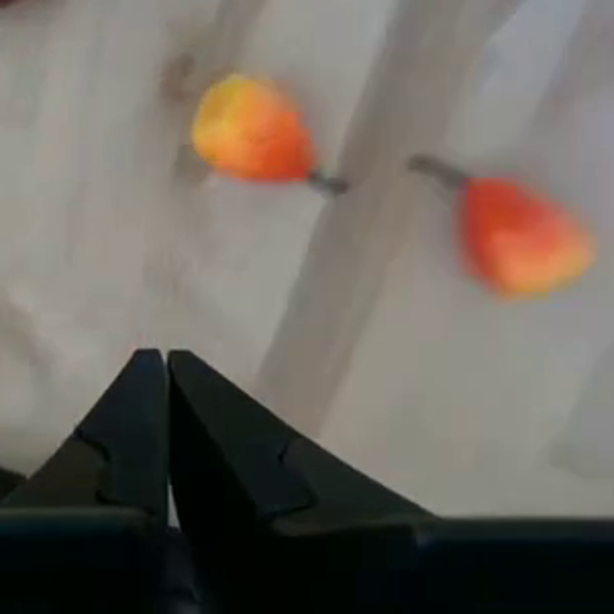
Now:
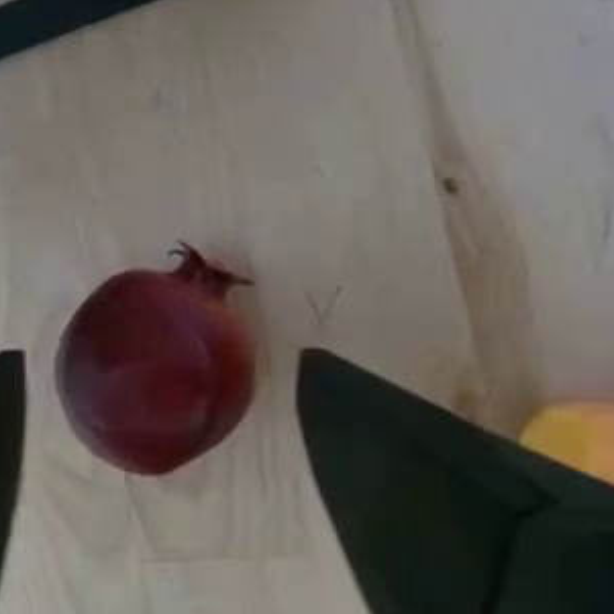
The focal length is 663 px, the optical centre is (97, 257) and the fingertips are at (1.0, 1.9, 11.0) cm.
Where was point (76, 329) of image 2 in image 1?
out of view
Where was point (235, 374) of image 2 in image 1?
out of view
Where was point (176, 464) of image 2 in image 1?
out of view
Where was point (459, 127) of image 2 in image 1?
out of view
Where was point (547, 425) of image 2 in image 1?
[218, 88]
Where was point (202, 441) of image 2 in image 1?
out of view
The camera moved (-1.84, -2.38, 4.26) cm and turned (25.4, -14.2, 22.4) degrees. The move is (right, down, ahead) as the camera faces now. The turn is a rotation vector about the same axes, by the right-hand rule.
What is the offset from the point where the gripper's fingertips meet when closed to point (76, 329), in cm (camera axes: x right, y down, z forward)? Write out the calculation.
Same point in image 1: out of view, so can't triangulate
Depth ≈ 16.3 cm
Right of the camera = (x − centre x) × depth / focal length = (76 − 97) × 16.3 / 663 = -0.5 cm
Down from the camera = (y − centre y) × depth / focal length = (329 − 257) × 16.3 / 663 = 1.8 cm
From the fingertips = (right, down, depth) − fingertips = (-0.5, 1.8, 16.3) − (1.0, 1.9, 11.0) = (-1.5, -0.1, 5.3) cm
Between the fingers? no
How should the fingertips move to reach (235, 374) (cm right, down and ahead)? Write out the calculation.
Same point in image 1: out of view, so can't triangulate
Depth ≈ 15.4 cm
Right of the camera = (x − centre x) × depth / focal length = (235 − 97) × 15.4 / 663 = 3.2 cm
Down from the camera = (y − centre y) × depth / focal length = (374 − 257) × 15.4 / 663 = 2.7 cm
From the fingertips = (right, down, depth) − fingertips = (3.2, 2.7, 15.4) − (1.0, 1.9, 11.0) = (2.2, 0.8, 4.4) cm
Between the fingers? no
